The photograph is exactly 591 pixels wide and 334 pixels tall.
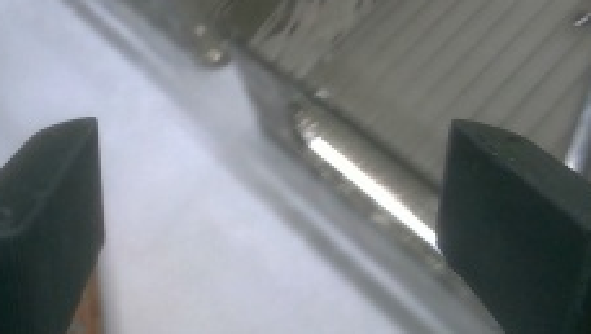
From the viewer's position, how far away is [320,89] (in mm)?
257

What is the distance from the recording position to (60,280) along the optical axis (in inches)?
2.93

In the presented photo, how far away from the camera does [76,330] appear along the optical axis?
215mm

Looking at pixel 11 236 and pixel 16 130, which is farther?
pixel 16 130

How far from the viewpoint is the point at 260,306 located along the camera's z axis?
22.5 centimetres

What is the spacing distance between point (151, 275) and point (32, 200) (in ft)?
0.57

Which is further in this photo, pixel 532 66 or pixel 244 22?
pixel 532 66

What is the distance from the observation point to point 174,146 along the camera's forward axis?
256 millimetres

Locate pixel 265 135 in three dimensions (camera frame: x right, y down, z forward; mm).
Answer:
(-14, -14, 253)

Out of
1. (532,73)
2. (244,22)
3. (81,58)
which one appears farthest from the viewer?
(81,58)

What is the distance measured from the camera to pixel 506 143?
92mm

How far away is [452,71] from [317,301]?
0.376ft

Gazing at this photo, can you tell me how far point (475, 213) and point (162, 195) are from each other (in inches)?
6.95

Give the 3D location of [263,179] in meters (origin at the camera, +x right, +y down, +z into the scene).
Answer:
(-0.015, 0.005, 0.245)

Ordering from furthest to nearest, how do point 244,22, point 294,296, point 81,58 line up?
1. point 81,58
2. point 294,296
3. point 244,22

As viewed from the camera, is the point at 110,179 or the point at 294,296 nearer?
the point at 294,296

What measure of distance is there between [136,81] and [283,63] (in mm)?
81

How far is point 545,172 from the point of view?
0.08 meters

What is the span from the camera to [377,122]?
248 millimetres

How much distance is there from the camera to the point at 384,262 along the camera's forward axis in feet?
0.74

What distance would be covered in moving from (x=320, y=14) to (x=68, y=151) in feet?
0.57

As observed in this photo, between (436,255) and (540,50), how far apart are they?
111 millimetres

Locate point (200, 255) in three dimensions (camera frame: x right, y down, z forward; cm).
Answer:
(-4.0, 3.6, 23.5)
